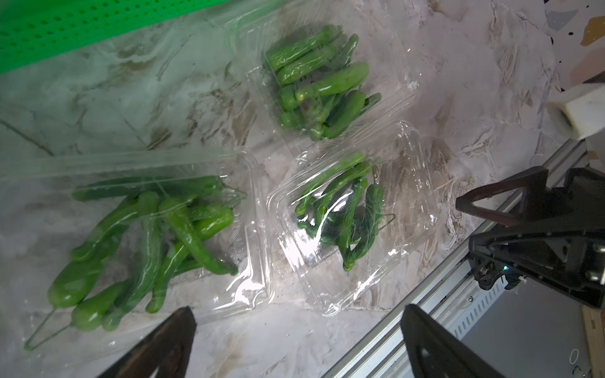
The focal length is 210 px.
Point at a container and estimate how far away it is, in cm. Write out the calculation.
Location: (389, 146)
Edge pixels: (323, 157), (396, 265)
Apparent span = √((396 - 323)² + (265 - 157)²) = 130 px
Physical span ≈ 18.6 cm
Distance = focal length × physical span / apparent span = 210 × 18.6 / 130 = 30.0 cm
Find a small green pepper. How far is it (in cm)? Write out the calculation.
Location: (282, 57)
Edge pixels: (268, 63), (341, 27)
Apparent span = √((341 - 268)² + (63 - 27)²) = 81 px
Physical span ≈ 9.1 cm
Distance = focal length × physical span / apparent span = 210 × 9.1 / 81 = 23.6 cm
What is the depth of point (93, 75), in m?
0.185
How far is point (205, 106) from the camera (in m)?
0.216
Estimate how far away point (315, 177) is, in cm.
26.2
